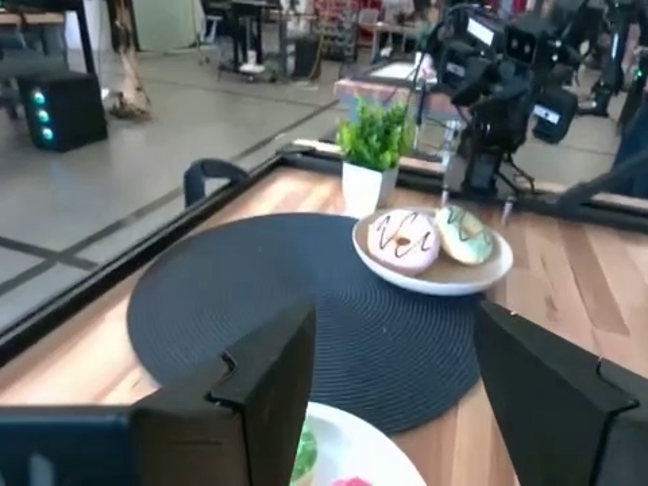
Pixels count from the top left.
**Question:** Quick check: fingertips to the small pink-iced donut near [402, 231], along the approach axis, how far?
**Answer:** 16.1 inches

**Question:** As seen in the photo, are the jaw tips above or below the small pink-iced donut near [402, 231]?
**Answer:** below

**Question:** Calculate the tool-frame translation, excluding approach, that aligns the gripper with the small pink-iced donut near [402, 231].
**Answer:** 1.3 inches right / 4.2 inches down

